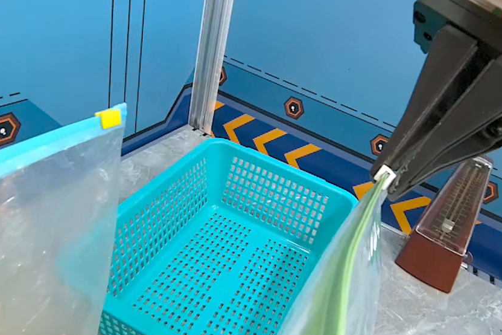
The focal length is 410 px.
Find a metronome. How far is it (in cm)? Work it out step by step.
Location: (447, 228)
Opposite edges: (420, 280), (490, 162)
Apparent size = √((490 - 420)² + (280 - 162)²) = 137 px
Actual size ≈ 20.6 cm
Distance = focal length × actual size / apparent size = 410 × 20.6 / 137 = 61.6 cm
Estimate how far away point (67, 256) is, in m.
0.248
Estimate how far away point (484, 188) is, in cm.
60.4
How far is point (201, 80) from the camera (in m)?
0.920
